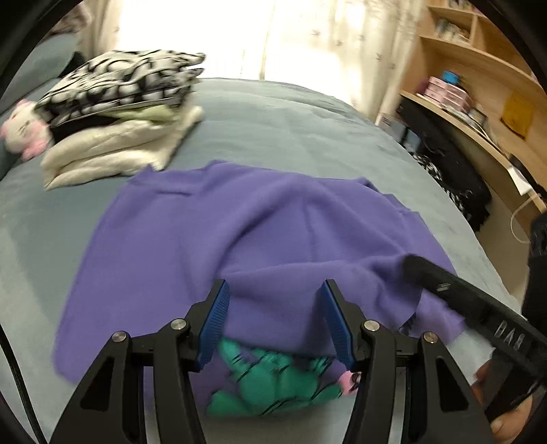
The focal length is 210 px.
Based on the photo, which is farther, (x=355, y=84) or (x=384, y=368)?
(x=355, y=84)

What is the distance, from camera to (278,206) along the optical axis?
0.199m

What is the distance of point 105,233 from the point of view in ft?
0.523

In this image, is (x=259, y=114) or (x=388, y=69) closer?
(x=259, y=114)

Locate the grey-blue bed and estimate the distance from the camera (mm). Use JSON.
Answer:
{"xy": [280, 130], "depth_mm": 496}

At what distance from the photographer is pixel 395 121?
1026mm

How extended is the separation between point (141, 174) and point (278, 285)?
216 mm

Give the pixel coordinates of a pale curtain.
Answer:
[325,41]

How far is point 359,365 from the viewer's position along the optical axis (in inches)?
2.40

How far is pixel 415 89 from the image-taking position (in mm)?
842

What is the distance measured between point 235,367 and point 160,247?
118mm

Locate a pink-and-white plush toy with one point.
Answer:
(21, 133)

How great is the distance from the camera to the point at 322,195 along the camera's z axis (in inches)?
8.30

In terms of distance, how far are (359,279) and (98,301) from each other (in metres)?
0.198

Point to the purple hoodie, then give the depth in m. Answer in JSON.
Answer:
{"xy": [212, 232], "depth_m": 0.171}

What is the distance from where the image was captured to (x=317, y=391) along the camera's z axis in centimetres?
11.7

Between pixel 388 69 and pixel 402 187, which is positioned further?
pixel 388 69

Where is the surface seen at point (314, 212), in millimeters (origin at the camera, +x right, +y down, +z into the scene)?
(41, -20, 206)

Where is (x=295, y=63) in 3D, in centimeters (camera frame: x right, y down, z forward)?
(13.3, -98.3, 93.0)

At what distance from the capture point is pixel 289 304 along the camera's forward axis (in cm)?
13.3

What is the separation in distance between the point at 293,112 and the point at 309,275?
24.76 inches
